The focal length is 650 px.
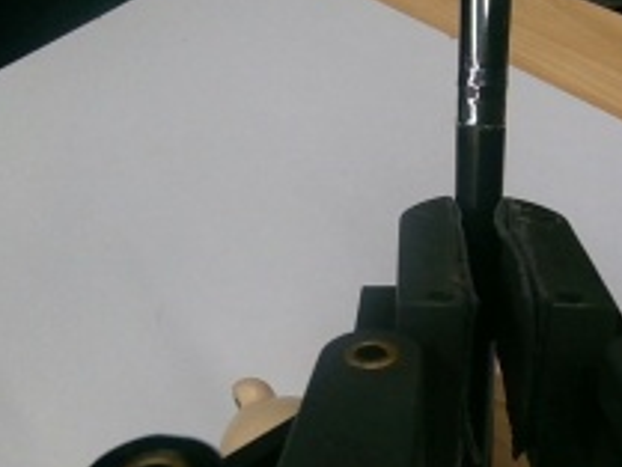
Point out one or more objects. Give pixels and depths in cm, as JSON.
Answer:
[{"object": "thin dark pen", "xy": [480, 40], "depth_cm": 9.4}]

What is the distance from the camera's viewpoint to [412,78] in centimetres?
33.7

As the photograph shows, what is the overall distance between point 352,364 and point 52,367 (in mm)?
231

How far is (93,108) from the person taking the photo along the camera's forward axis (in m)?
0.380

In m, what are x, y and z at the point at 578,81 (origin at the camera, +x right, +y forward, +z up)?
(0.146, 0.335, 0.084)

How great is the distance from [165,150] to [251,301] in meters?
0.113

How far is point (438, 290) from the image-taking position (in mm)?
80

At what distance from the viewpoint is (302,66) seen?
36.4cm

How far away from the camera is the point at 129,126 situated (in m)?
0.363

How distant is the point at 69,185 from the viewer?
342 millimetres

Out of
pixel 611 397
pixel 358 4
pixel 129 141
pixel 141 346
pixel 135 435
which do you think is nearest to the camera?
pixel 611 397

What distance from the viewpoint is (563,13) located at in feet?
1.236

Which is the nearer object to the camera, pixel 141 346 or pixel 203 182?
pixel 141 346

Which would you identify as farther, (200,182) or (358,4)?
(358,4)

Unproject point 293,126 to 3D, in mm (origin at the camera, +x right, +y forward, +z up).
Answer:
(-8, 334, 54)

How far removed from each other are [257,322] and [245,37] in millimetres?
203

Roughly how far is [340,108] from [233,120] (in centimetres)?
5.7

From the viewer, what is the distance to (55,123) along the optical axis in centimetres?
37.9
